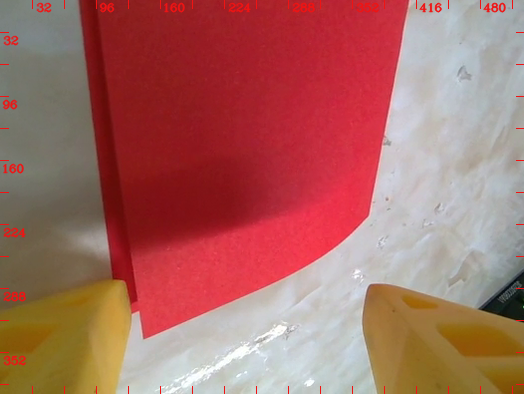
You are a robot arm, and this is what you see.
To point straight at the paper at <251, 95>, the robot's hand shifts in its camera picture up.
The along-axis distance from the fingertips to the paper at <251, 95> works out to 1.0 in.
